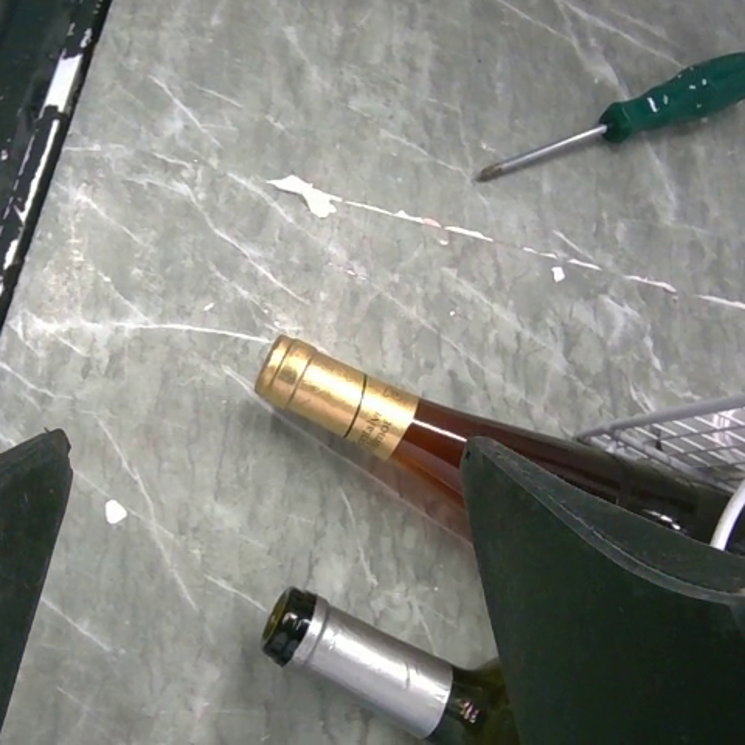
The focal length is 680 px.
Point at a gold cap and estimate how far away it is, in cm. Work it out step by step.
Position in the image: (314, 387)
Endpoints: (265, 362), (404, 430)
Apparent span = √((404 − 265)² + (430 − 362)²) = 155 px
True span ≈ 6.1 cm
Depth = focal length × true span / apparent span = 680 × 6.1 / 155 = 26.8 cm
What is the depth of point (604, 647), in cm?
8.1
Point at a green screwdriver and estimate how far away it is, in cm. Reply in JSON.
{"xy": [716, 84], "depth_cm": 34.0}
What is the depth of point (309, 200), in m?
0.33
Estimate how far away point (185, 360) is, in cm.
31.4
